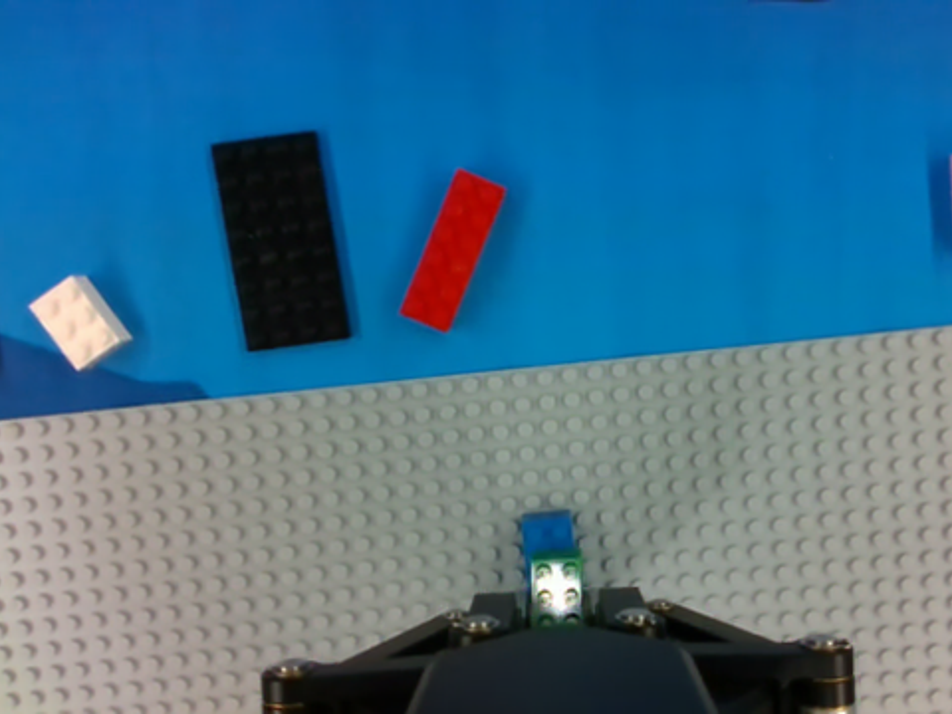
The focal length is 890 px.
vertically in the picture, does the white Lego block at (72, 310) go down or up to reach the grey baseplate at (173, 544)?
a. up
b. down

b

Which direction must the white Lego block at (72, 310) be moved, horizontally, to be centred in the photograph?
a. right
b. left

a

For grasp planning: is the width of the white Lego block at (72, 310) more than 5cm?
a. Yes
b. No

b

